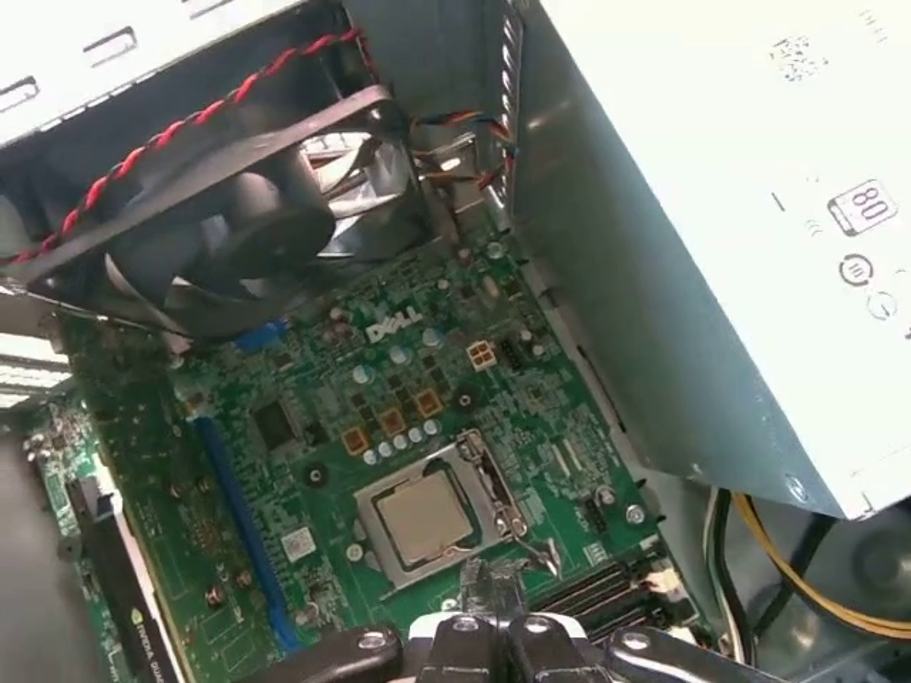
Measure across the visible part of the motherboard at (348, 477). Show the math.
Real size ~ 18.6 cm
Edge pixels: (131, 534), (600, 412)
Size in pixels = sqrt((600 - 131)**2 + (534 - 412)**2) = 485 px
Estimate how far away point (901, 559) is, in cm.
24.1
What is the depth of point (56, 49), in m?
0.115
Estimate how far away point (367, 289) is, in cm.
26.4
